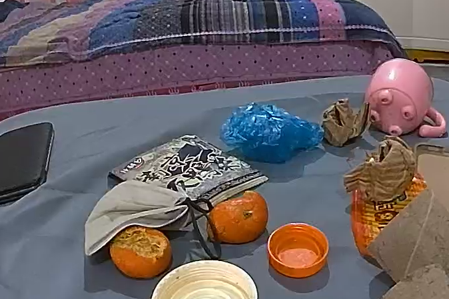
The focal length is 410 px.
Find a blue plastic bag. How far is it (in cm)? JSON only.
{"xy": [262, 132], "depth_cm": 37.9}
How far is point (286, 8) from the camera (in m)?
1.24
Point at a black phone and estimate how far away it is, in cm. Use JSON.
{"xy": [18, 160], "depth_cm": 40.6}
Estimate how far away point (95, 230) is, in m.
0.29
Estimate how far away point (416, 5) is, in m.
2.44
